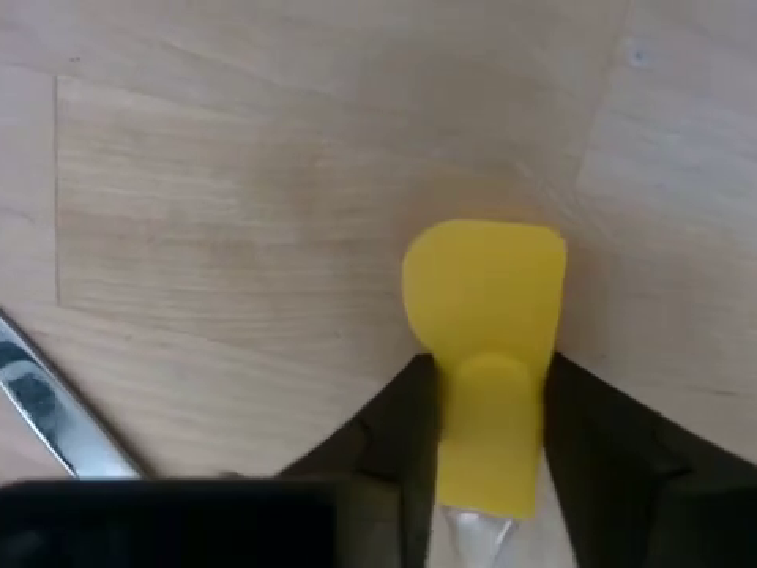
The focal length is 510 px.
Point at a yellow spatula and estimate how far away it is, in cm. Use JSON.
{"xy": [481, 265], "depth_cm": 9.3}
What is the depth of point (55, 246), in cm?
9.4
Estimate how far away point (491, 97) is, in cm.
9.1
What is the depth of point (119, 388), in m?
0.104
